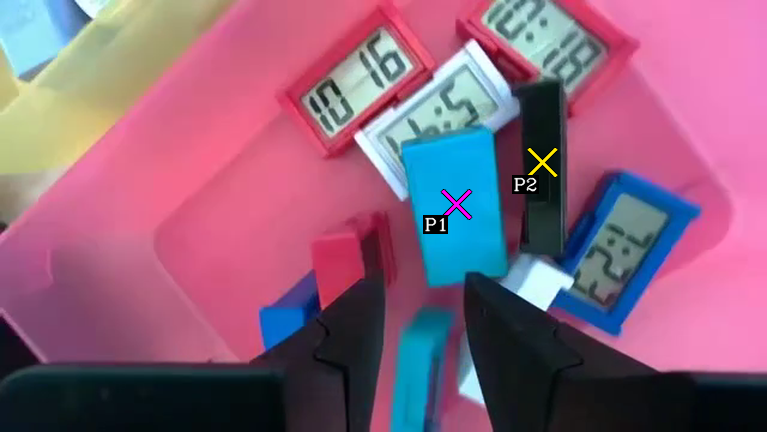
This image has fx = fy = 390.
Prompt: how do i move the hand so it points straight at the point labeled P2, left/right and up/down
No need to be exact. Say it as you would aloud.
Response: Right two inches and up one inch.

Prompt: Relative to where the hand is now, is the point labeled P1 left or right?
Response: Right.

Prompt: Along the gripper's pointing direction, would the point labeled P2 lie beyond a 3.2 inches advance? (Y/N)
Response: N.

